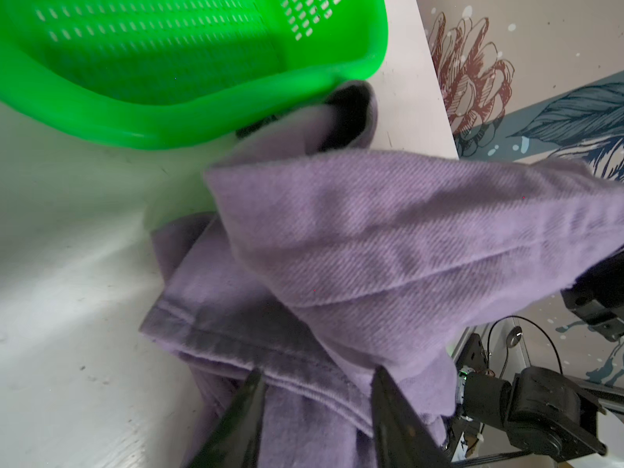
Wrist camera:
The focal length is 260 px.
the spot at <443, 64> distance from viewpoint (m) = 0.533
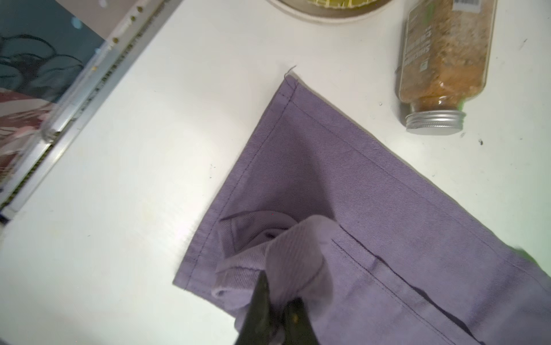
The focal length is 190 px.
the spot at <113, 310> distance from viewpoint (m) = 0.188
